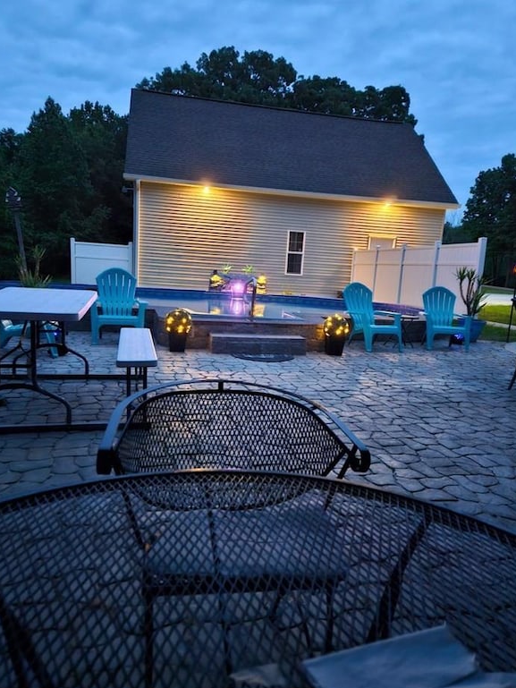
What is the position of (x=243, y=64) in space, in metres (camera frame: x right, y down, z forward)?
(-1.08, -21.40, 34.90)

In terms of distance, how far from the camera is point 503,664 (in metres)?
0.68

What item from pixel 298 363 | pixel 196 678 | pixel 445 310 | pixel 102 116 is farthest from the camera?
pixel 102 116

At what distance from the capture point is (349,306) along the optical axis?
811cm

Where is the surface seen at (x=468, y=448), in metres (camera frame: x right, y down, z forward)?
(1.68, 0.84, 3.54)

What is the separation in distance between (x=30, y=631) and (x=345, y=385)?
495 centimetres

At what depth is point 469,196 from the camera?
5966 centimetres

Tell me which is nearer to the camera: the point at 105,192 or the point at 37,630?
the point at 37,630

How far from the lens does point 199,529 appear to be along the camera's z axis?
1.04 m

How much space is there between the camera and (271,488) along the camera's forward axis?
133 centimetres

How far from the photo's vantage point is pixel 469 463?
324cm

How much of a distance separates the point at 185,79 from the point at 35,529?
37750 millimetres

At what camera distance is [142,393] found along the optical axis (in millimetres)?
1995

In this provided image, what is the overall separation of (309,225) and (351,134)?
5071 mm

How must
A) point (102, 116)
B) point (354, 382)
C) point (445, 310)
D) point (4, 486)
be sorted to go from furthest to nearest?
point (102, 116)
point (445, 310)
point (354, 382)
point (4, 486)

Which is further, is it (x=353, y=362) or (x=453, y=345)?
(x=453, y=345)

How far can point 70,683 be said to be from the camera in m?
0.62

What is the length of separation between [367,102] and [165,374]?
3748 cm

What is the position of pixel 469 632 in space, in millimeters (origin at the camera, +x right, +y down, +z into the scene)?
(364, 495, 756)

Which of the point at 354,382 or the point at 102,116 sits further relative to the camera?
the point at 102,116

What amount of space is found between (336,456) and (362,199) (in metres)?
13.7

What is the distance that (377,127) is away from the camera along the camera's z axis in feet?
57.8

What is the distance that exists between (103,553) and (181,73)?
39.4 metres
